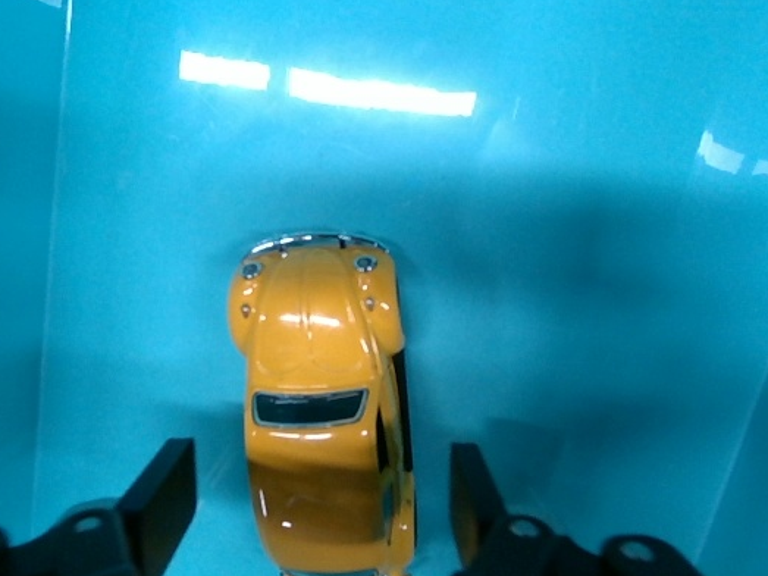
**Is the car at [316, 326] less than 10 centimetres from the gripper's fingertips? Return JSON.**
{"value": true}

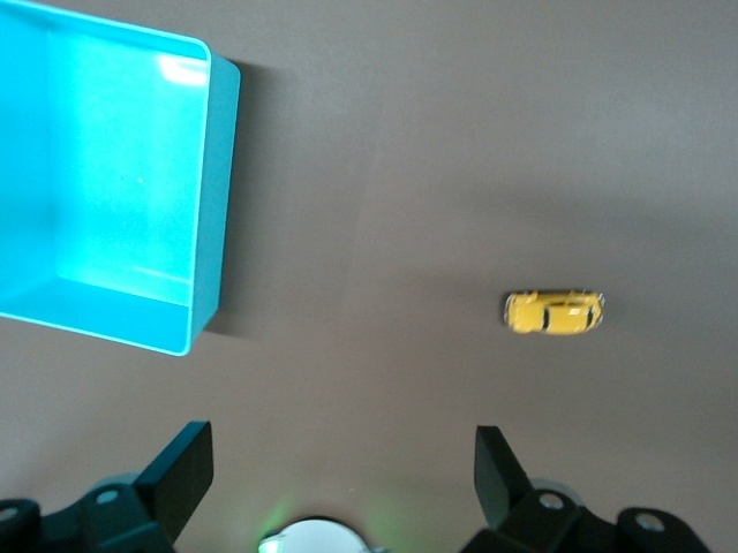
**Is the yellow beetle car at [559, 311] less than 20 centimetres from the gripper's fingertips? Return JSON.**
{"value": false}

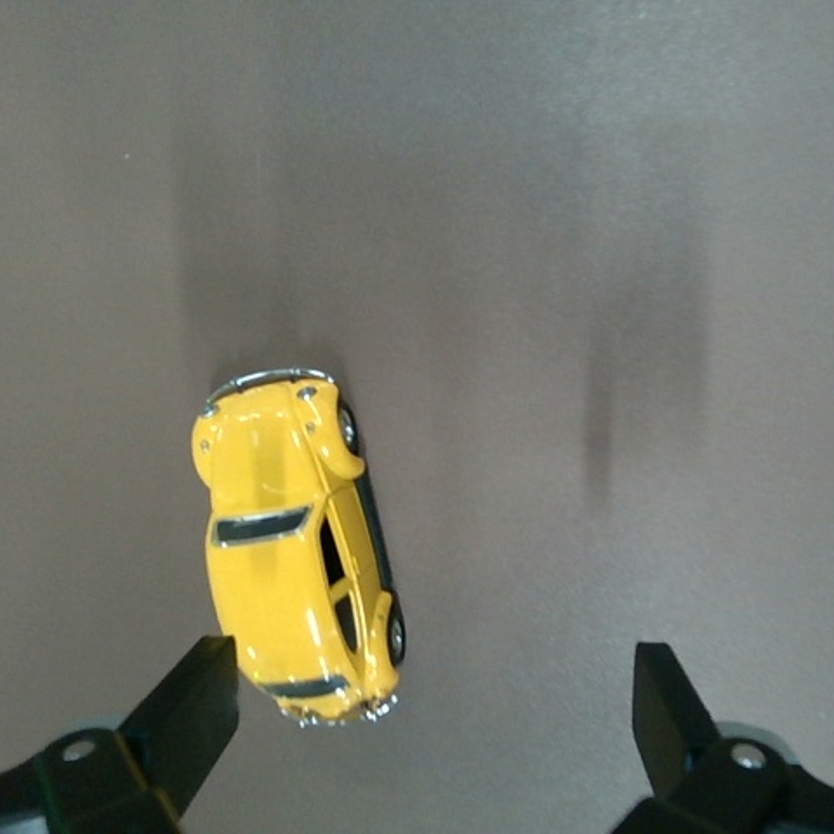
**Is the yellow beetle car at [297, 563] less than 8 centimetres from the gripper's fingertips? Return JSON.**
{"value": true}

